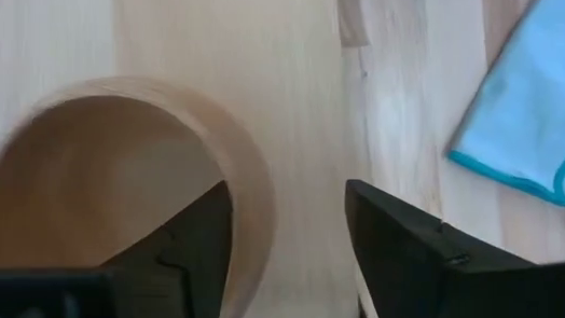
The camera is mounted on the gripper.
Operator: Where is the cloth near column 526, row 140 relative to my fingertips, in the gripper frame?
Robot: right 19.5 cm; down 4.2 cm; forward 14.9 cm
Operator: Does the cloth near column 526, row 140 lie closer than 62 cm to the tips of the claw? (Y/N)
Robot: Y
